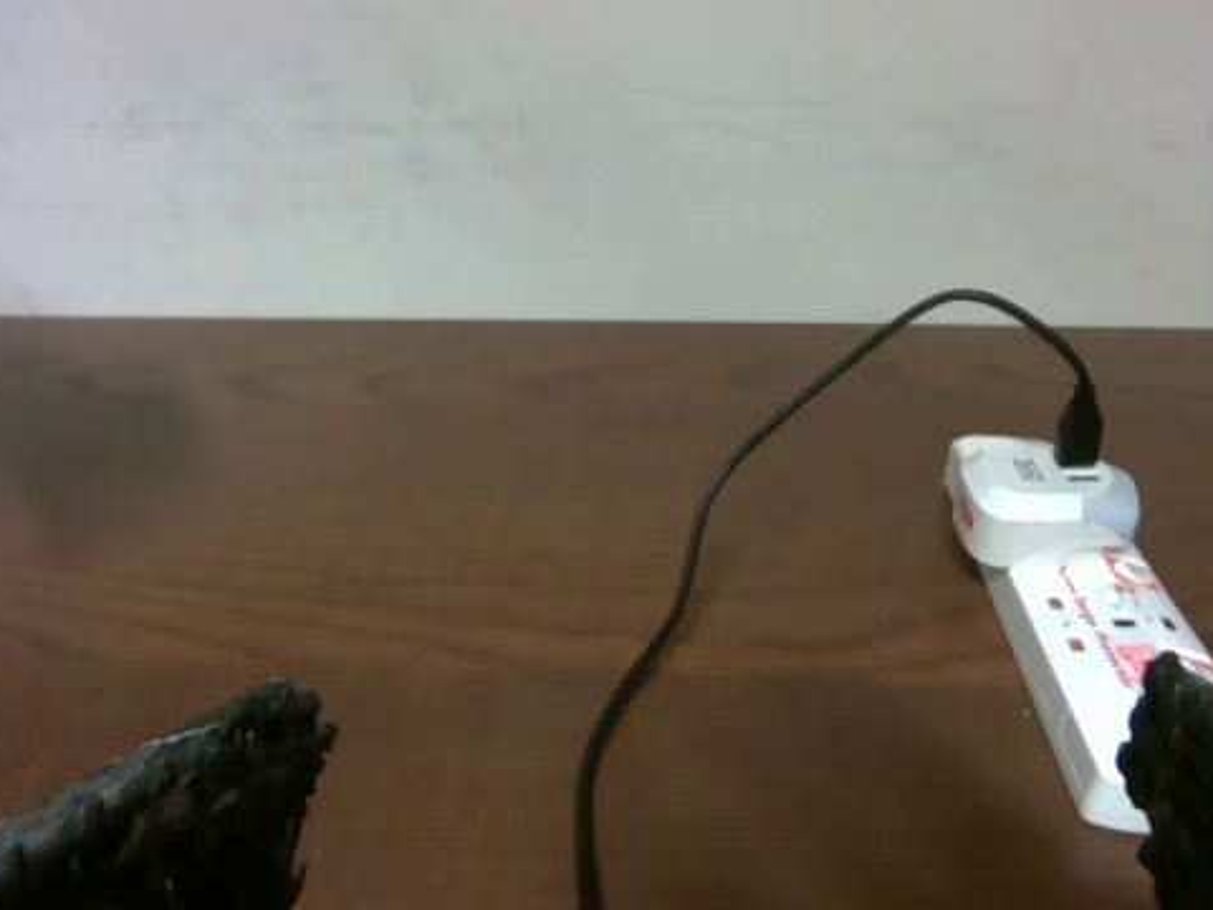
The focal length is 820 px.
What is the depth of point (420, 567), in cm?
37.7
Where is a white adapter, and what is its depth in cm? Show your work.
Position in the image: (1044, 516)
Endpoints: (1015, 651), (1161, 587)
Size in the image = sqrt((1161 - 1015)^2 + (651 - 587)^2) = 159 px
True size ≈ 6.0 cm
Depth = focal length * true size / size in the image = 820 * 6.0 / 159 = 30.9 cm
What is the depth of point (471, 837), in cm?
26.1
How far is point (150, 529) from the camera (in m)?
0.405
